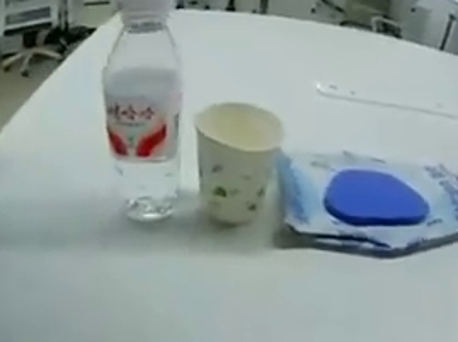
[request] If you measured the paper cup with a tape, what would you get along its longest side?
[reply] Approximately 9.9 cm.
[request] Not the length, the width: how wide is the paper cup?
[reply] Approximately 5.4 cm.
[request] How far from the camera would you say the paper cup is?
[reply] Approximately 25.0 cm.
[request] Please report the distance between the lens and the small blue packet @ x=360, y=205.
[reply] Approximately 32.9 cm.
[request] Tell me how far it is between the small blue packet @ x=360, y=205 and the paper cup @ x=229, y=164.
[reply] Approximately 13.9 cm.
